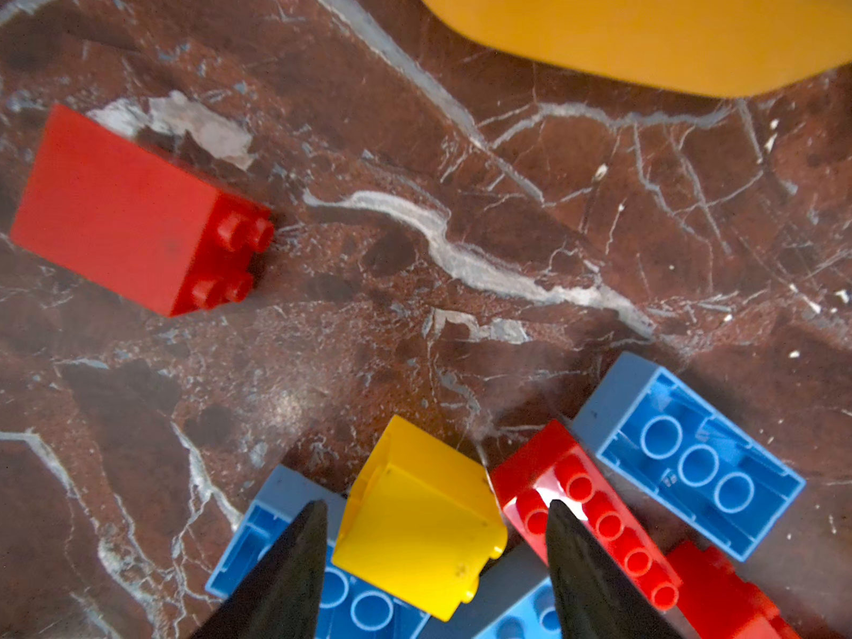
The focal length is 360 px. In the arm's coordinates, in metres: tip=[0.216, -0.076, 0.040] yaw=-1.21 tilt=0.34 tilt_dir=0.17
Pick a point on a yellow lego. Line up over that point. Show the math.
Yellow lego: at (420, 535)
Spot straight below the gripper: (431, 519)
Error right in the picture ≈ -0.003 m
Error up in the picture ≈ -0.004 m
Picture right, in the arm's axes = (cos(yaw), sin(yaw)) = (cos(-1.21), sin(-1.21)) = (0.353, -0.936)
Picture up, in the arm's axes = (-sin(yaw), cos(yaw)) = (0.936, 0.353)
Move = error right × picture right + error up × picture up = -0.003 × (0.353, -0.936) + (-0.004) × (0.936, 0.353) = (-0.005, 0.001) m
Goal = tip + move = (0.216, -0.076) + (-0.005, 0.001) = (0.211, -0.075) m
Distance to move = √((-0.005)² + 0.001²) = 0.005 m
Lined up before the move (within 0.02 m)? 0.005 < 0.02, so yes
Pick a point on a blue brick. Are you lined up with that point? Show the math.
Blue brick: at (651, 429)
Spot straight below the gripper: (431, 519)
Error right in the picture ≈ 0.072 m
Error up in the picture ≈ 0.015 m
Picture right, in the arm's axes = (cos(yaw), sin(yaw)) = (cos(-1.21), sin(-1.21)) = (0.353, -0.936)
Picture up, in the arm's axes = (-sin(yaw), cos(yaw)) = (0.936, 0.353)
Move = error right × picture right + error up × picture up = 0.072 × (0.353, -0.936) + 0.015 × (0.936, 0.353) = (0.039, -0.062) m
Goal = tip + move = (0.216, -0.076) + (0.039, -0.062) = (0.255, -0.138) m
Distance to move = √(0.039² + (-0.062)²) = 0.073 m
Lined up (within 0.02 m)? 0.073 ≥ 0.02, so no
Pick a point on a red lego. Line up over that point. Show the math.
Red lego: at (119, 216)
Spot straight below the gripper: (431, 519)
Error right in the picture ≈ -0.073 m
Error up in the picture ≈ 0.073 m
Picture right, in the arm's axes = (cos(yaw), sin(yaw)) = (cos(-1.21), sin(-1.21)) = (0.353, -0.936)
Picture up, in the arm's axes = (-sin(yaw), cos(yaw)) = (0.936, 0.353)
Move = error right × picture right + error up × picture up = -0.073 × (0.353, -0.936) + 0.073 × (0.936, 0.353) = (0.043, 0.094) m
Goal = tip + move = (0.216, -0.076) + (0.043, 0.094) = (0.259, 0.018) m
Distance to move = √(0.043² + 0.094²) = 0.103 m
Lined up before the move (within 0.02 m)? 0.103 ≥ 0.02, so no
